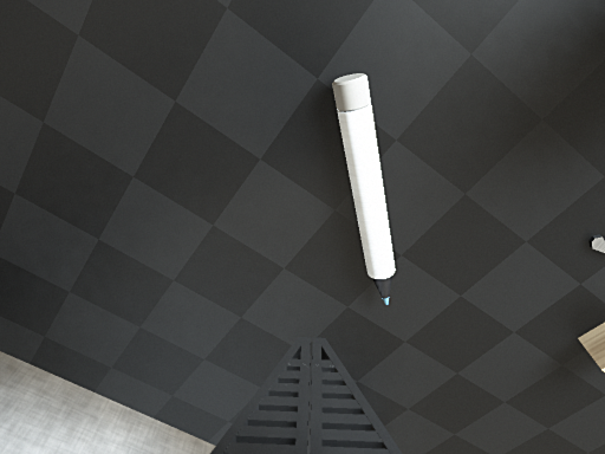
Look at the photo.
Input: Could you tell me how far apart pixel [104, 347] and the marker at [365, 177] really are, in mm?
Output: Somewhere around 210 mm.
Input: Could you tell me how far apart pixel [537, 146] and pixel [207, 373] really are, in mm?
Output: Somewhere around 244 mm.
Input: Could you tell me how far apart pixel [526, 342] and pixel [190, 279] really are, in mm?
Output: Somewhere around 214 mm.
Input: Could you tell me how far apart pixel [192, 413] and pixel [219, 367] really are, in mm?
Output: Somewhere around 57 mm.
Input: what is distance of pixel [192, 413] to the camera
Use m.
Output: It's about 0.304 m away.
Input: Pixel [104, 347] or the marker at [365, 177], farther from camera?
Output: Pixel [104, 347].
